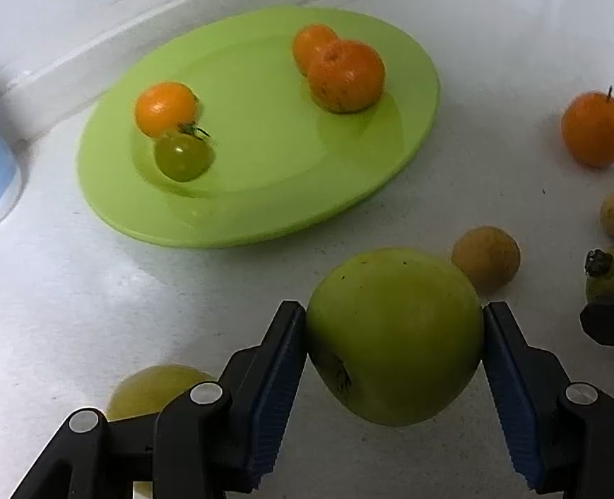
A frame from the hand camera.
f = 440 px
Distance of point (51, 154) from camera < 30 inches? yep
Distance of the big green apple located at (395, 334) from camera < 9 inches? yep
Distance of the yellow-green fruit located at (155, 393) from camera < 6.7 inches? yep
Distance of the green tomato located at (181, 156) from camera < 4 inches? nope
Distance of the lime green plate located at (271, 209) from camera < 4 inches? nope
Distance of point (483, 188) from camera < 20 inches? yep
